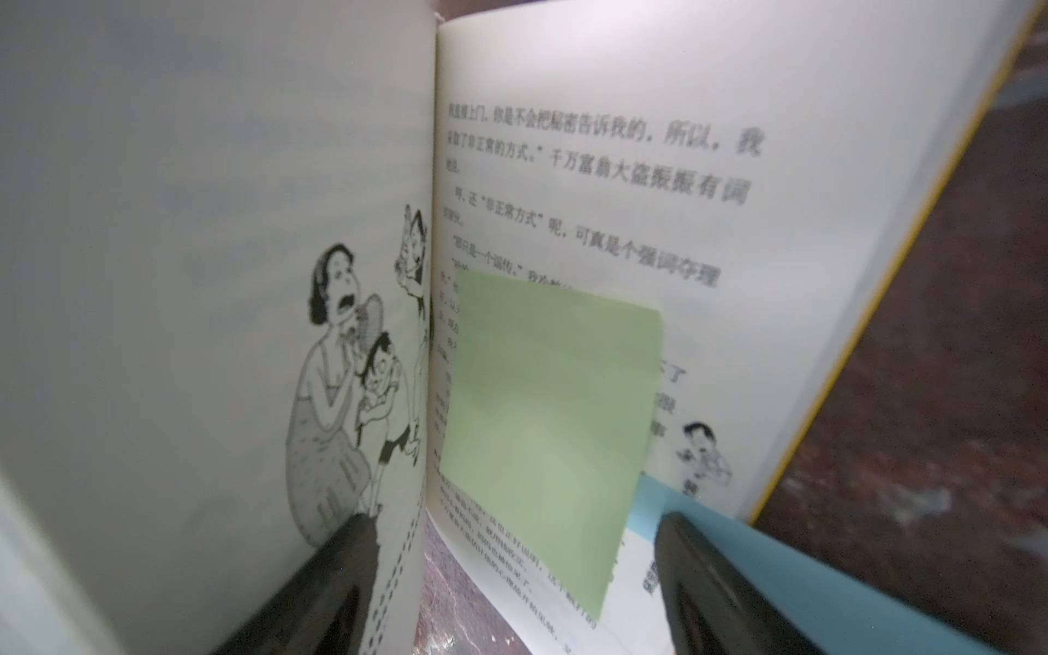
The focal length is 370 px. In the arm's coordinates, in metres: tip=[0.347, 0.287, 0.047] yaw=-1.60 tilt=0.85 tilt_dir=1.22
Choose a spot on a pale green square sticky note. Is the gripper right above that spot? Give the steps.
Pale green square sticky note: at (553, 419)
Where the gripper would land: (575, 490)
Gap right in the picture ≈ -0.009 m
Gap up in the picture ≈ 0.020 m
Picture right, in the arm's axes = (cos(yaw), sin(yaw)) = (cos(-1.60), sin(-1.60)) = (-0.029, -1.000)
Picture up, in the arm's axes = (-sin(yaw), cos(yaw)) = (1.000, -0.029)
Move = gap right × picture right + gap up × picture up = -0.009 × (-0.029, -1.000) + 0.020 × (1.000, -0.029) = (0.020, 0.008) m
Target = tip + move = (0.347, 0.287) + (0.020, 0.008) = (0.367, 0.295) m
Length of the move = √(0.020² + 0.008²) = 0.022 m
Lined up (within 0.02 m)? 0.022 ≥ 0.02, so no
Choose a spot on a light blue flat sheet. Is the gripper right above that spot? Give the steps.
Light blue flat sheet: at (795, 567)
Where the gripper would land: (575, 490)
Gap right in the picture ≈ 0.051 m
Gap up in the picture ≈ 0.005 m, after correcting for the viewing angle (in raw pixels, the point is below the landing spot)
Picture right, in the arm's axes = (cos(yaw), sin(yaw)) = (cos(-1.60), sin(-1.60)) = (-0.029, -1.000)
Picture up, in the arm's axes = (-sin(yaw), cos(yaw)) = (1.000, -0.029)
Move = gap right × picture right + gap up × picture up = 0.051 × (-0.029, -1.000) + 0.005 × (1.000, -0.029) = (0.004, -0.051) m
Target = tip + move = (0.347, 0.287) + (0.004, -0.051) = (0.351, 0.236) m
Length of the move = √(0.004² + (-0.051)²) = 0.051 m
Lined up (within 0.02 m)? 0.051 ≥ 0.02, so no
